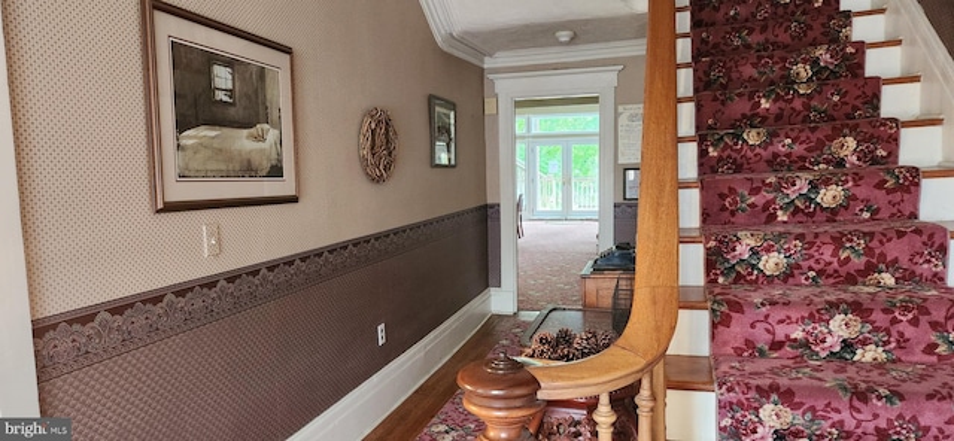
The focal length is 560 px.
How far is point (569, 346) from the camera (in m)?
1.859
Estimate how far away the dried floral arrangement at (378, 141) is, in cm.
288.2
